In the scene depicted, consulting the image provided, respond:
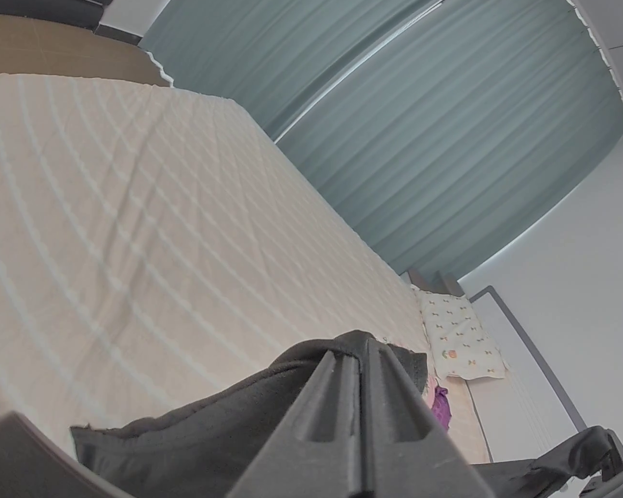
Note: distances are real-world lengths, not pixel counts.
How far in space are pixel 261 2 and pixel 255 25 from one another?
0.187m

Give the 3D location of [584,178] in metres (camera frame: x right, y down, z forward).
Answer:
(2.192, -0.511, 1.222)

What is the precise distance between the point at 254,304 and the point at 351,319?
0.385m

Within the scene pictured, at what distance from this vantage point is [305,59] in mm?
1391

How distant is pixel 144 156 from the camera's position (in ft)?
1.822

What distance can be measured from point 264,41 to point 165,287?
1763 mm

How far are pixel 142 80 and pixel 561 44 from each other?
3.146m

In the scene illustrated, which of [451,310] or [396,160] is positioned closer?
[451,310]

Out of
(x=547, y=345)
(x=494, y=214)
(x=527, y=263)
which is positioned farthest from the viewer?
(x=494, y=214)

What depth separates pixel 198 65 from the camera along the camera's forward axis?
154.3 centimetres

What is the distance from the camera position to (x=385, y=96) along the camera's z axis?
1398 millimetres

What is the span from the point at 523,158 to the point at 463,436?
5.940 feet

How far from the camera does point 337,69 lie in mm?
1379

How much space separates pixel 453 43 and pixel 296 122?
122.1cm

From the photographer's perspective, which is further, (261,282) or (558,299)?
(558,299)

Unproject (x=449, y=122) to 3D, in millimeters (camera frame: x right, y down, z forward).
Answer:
(909, -841, 1369)

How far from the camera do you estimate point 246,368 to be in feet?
1.507

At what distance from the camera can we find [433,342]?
3.876 feet

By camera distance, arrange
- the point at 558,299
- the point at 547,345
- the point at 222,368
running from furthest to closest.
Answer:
1. the point at 558,299
2. the point at 547,345
3. the point at 222,368

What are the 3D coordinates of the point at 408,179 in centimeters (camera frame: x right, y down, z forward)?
(66.7, -48.0, 160.7)

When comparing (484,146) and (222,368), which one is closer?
(222,368)

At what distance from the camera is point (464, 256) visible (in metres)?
1.770

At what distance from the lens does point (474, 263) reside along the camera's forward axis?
1772 millimetres
